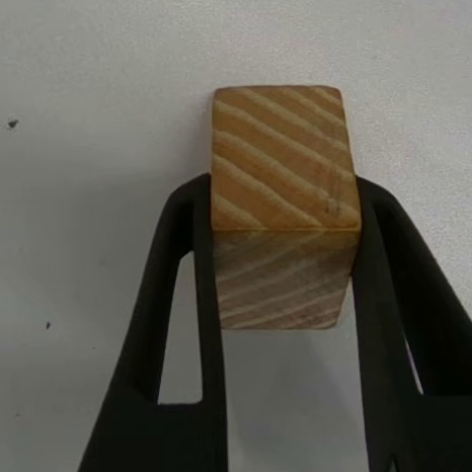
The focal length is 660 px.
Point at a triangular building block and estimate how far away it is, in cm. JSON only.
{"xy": [285, 188], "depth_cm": 11.0}
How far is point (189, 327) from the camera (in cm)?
13.8
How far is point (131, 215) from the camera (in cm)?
13.2
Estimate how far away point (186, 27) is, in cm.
12.8
